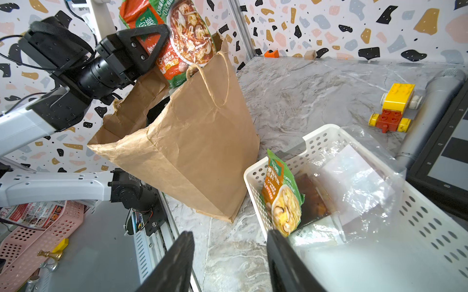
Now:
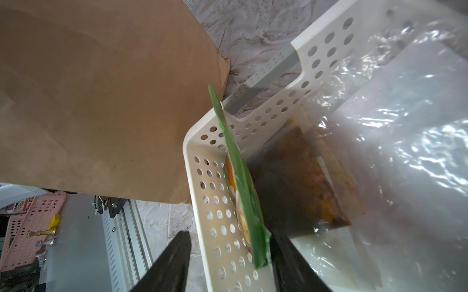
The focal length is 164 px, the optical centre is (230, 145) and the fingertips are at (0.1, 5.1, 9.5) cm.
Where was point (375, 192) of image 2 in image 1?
[340, 200]
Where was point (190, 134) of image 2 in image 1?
[249, 169]
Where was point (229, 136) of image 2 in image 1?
[284, 168]
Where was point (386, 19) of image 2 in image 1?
[338, 137]
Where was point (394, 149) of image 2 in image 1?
[344, 182]
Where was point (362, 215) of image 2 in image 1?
[336, 211]
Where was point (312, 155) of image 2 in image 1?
[313, 186]
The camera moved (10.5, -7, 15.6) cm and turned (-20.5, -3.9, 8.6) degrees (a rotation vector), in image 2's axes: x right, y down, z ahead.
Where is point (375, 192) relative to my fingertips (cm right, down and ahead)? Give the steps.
Same point in image 1: (340, 200)
Lens distortion: small
Corrected for the turn = (340, 200) rotated by (20.5, 3.9, -8.6) degrees = (355, 123)
Parallax in y = 123 − 192 = -69 px
Pixels from centre = 123 − 145 = -22 px
Depth = (focal length × move down − pixels from centre × move ahead) ÷ parallax = (164 × (-7) − (-22) × 15.6) ÷ (-69) = (-1148 − (-343.2)) ÷ (-69) = -804.8 ÷ (-69) = 11.7 cm
Right of the camera ≈ 10.4 cm
Down from the camera ≈ 3.2 cm
From the fingertips = (right, down, depth) − fingertips = (10.4, 3.2, 11.7) − (0.1, 5.1, 9.5) = (10.3, -1.9, 2.2) cm
Would the fingertips close on that exact spot? no
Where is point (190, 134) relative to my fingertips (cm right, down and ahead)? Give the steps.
Same point in image 1: (249, 169)
Lens distortion: small
Corrected for the turn = (249, 169) rotated by (20.5, 3.9, -8.6) degrees = (260, 106)
Parallax in x = 260 − 190 = 70 px
Pixels from centre = 260 − 230 = 30 px
Depth = (focal length × move right − pixels from centre × move ahead) ÷ parallax = (164 × 10.5 − 30 × 15.6) ÷ 70 = (1722 − 468) ÷ 70 = 1254 ÷ 70 = 17.9 cm
Right of the camera = (x − centre x) × depth ÷ focal length = (190 − 230) × 17.9 ÷ 164 = -4.4 cm
Down from the camera = (y − centre y) × depth ÷ focal length = (134 − 145) × 17.9 ÷ 164 = -1.2 cm
From the fingertips = (right, down, depth) − fingertips = (-4.4, -1.2, 17.9) − (0.1, 5.1, 9.5) = (-4.5, -6.3, 8.4) cm
Would the fingertips close on that exact spot? no
